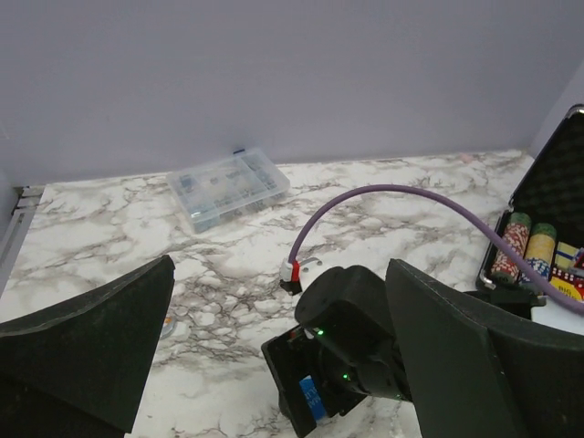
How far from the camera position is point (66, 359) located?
0.081 meters

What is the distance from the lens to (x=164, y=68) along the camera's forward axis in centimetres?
59.5

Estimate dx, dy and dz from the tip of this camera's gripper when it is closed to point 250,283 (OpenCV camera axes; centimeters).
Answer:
(-6.3, 7.6, 41.7)

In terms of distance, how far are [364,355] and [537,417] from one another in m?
0.215

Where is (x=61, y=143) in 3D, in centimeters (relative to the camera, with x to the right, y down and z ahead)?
(-42.8, -14.6, 65.0)

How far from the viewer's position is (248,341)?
49.9 cm

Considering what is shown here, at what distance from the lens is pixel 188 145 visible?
2.327ft

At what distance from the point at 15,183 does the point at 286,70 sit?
0.566 m

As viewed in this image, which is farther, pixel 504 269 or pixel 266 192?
pixel 266 192

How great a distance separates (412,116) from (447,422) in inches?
30.24

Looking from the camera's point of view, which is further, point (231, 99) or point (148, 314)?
point (231, 99)

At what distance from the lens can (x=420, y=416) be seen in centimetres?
11.3

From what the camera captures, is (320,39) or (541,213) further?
(541,213)

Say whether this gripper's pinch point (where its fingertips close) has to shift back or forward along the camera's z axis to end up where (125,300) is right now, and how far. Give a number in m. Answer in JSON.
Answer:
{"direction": "back", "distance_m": 0.040}

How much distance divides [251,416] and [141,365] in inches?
14.26

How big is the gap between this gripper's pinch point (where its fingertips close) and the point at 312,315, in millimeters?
128

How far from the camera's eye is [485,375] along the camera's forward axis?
0.242 ft

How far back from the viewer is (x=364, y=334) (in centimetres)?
25.8

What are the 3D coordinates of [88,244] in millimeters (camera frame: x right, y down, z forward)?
(-348, 35, 598)

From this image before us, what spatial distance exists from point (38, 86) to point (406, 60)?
64.2cm

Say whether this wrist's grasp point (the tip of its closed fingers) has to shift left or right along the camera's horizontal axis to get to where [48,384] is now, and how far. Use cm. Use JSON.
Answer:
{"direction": "left", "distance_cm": 4.6}

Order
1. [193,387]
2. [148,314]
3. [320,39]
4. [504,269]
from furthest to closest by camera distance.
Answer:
[320,39] > [504,269] > [193,387] > [148,314]

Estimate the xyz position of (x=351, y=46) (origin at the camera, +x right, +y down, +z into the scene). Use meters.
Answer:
(0.102, -0.315, 0.634)

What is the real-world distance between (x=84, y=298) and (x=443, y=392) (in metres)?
0.102

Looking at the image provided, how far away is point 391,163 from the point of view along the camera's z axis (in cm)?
82.3

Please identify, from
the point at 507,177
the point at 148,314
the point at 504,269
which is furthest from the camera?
the point at 507,177

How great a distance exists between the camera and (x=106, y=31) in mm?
537
